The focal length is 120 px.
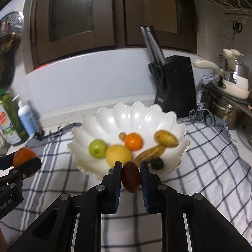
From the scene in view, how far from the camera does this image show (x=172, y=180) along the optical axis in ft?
0.745

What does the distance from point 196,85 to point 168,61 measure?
200mm

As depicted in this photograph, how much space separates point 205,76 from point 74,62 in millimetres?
522

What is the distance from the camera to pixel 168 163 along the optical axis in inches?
9.27

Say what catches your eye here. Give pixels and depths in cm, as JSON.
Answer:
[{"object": "yellow fruit", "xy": [118, 155], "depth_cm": 23.3}, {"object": "bowl", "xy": [109, 120], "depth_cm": 37.8}, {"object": "small dark red oval fruit", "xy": [131, 177], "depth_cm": 9.7}, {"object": "green apple", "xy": [97, 148], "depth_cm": 26.2}]

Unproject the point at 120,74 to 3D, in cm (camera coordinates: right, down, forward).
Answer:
(-2.0, -19.2, 41.4)

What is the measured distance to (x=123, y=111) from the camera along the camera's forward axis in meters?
0.387

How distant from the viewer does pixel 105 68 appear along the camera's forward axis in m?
0.392

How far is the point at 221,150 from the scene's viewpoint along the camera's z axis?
267mm

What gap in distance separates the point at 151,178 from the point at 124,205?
6.17 inches

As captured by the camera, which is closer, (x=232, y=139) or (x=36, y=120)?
(x=232, y=139)

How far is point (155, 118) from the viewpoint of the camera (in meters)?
0.354

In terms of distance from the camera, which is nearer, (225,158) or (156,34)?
(225,158)

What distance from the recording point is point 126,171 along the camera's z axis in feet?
0.334

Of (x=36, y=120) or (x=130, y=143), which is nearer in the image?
(x=130, y=143)

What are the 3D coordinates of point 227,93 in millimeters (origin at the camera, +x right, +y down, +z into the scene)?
(364, -126, 304)

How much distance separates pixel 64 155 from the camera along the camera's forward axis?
310 mm

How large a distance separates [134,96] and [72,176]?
36.6cm
